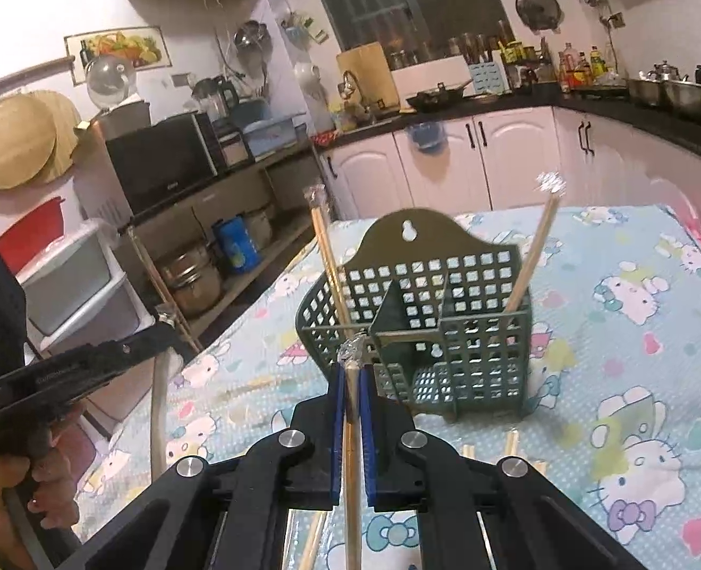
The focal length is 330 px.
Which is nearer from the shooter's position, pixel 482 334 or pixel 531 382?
pixel 482 334

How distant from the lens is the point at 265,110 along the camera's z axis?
159.6 centimetres

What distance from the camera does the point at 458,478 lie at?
6.1 centimetres

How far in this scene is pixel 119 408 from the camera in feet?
2.270

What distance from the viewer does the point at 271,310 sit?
0.537m

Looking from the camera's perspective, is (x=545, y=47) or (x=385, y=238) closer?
(x=385, y=238)

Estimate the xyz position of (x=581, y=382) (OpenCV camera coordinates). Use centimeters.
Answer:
(20.4, 8.4, 22.6)

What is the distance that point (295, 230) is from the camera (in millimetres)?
1471

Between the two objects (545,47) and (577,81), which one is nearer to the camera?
(577,81)

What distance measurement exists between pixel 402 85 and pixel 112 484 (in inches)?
89.11

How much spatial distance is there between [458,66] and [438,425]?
210.8cm

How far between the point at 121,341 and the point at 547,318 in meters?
0.386

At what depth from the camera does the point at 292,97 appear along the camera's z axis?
5.827ft

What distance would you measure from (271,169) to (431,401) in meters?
1.822

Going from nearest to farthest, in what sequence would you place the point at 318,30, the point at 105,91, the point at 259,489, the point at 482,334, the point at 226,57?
the point at 259,489 → the point at 482,334 → the point at 105,91 → the point at 226,57 → the point at 318,30

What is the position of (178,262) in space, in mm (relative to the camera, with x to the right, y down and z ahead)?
(-535, -73, 915)

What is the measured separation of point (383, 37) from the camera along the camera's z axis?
1.767 meters

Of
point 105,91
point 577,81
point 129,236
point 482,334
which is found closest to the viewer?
point 482,334

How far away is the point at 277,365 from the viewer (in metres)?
0.402

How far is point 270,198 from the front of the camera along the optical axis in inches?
73.51

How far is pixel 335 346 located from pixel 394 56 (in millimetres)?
2202

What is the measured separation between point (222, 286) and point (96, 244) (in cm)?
49.4

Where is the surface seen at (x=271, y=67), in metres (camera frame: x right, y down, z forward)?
(-0.498, -1.375, 1.690)
